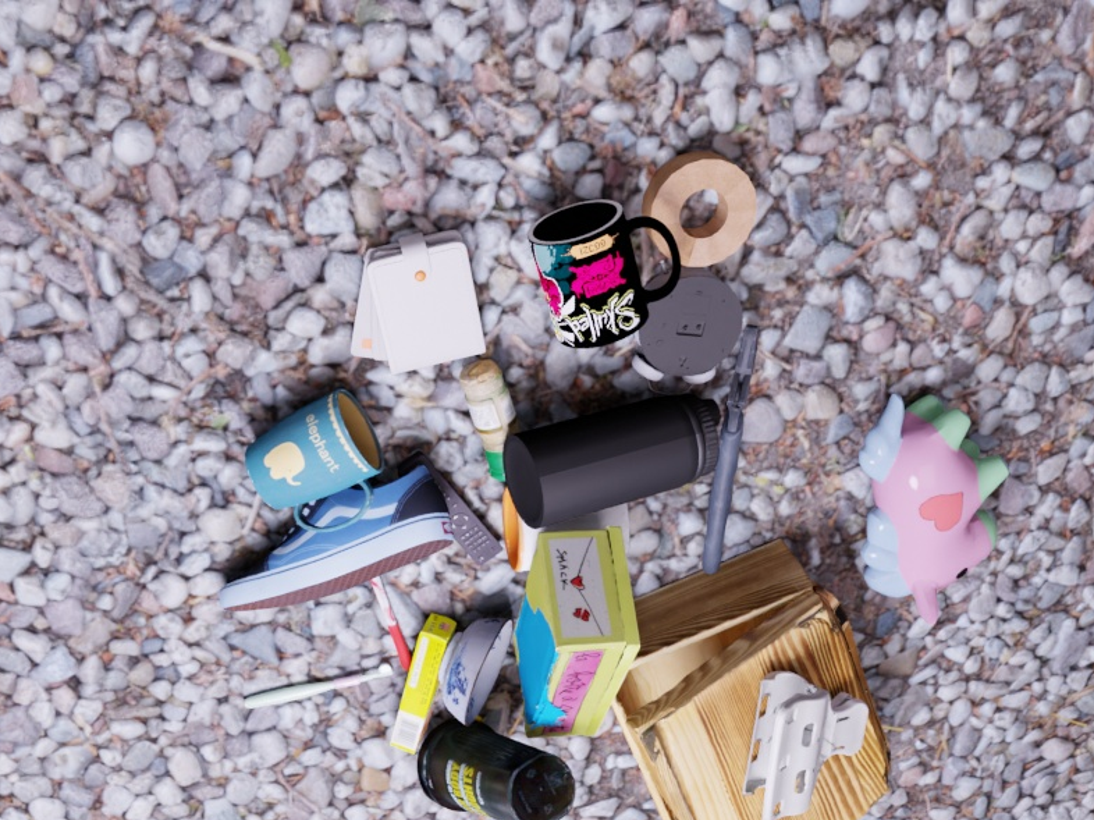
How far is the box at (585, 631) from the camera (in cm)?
118.3
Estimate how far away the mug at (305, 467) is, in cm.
113.0
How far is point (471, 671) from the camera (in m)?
1.246
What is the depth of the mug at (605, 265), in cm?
107.7
